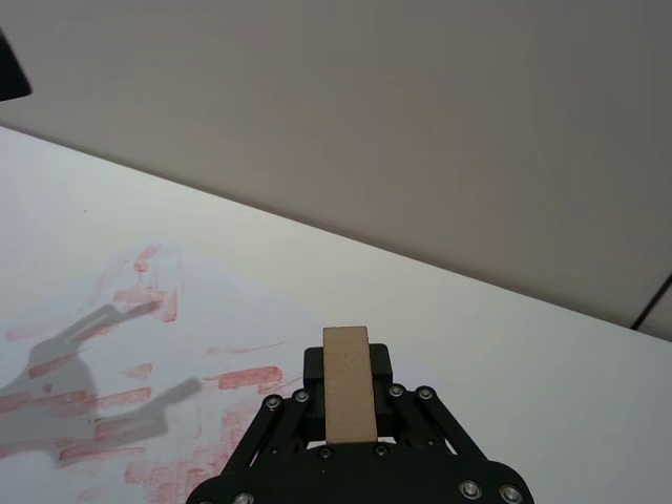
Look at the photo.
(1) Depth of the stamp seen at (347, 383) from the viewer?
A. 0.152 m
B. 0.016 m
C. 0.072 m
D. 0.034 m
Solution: A.
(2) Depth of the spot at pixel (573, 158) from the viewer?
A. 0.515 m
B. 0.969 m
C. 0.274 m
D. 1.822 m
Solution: C.
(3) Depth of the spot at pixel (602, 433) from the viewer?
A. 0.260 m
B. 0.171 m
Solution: A.
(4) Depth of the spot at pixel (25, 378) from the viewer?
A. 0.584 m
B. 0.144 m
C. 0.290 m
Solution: C.
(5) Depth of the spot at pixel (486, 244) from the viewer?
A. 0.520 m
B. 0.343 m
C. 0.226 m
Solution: B.
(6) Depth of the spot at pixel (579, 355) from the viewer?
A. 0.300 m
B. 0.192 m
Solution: A.
